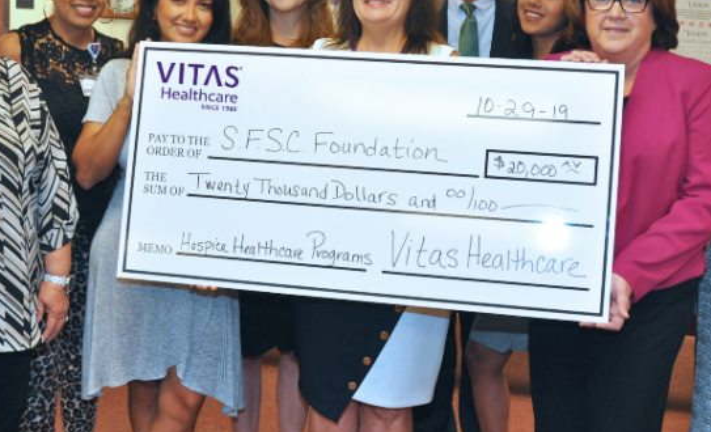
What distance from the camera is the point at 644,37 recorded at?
6.68 feet

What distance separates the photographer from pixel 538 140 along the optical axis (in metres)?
2.04

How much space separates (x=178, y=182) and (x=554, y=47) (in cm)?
114

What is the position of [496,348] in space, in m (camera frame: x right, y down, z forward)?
(0.42, 0.40, 2.83)

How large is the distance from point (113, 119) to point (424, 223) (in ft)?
2.57

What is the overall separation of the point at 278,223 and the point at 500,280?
20.2 inches

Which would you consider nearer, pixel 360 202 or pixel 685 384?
pixel 360 202

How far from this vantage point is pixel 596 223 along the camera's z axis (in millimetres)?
2004

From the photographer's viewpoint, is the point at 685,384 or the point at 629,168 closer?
the point at 629,168

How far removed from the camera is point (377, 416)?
91.6 inches

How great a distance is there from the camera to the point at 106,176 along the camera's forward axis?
7.57 feet

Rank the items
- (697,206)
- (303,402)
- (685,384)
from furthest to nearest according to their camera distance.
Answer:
(685,384), (303,402), (697,206)

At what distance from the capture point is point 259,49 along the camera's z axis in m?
2.15

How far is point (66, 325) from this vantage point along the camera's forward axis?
254 cm

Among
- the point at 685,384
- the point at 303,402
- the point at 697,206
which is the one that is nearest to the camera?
the point at 697,206

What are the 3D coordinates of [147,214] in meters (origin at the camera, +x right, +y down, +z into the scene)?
(-0.48, 0.00, 2.17)

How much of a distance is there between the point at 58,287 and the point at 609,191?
1231 mm

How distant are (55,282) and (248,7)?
0.97 metres

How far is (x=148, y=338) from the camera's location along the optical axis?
233cm

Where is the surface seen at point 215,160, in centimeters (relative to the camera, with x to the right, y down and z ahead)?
(-32, -13, 216)

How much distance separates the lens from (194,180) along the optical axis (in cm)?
216

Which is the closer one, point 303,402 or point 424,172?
point 424,172

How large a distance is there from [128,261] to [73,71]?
27.3 inches
